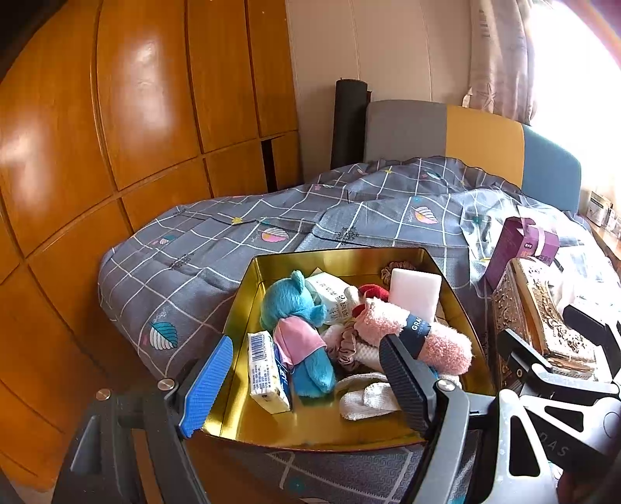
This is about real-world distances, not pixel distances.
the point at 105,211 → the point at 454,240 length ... 37.0 inches
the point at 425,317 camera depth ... 9.1 inches
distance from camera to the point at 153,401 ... 2.4 inches
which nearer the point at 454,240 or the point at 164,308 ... the point at 164,308
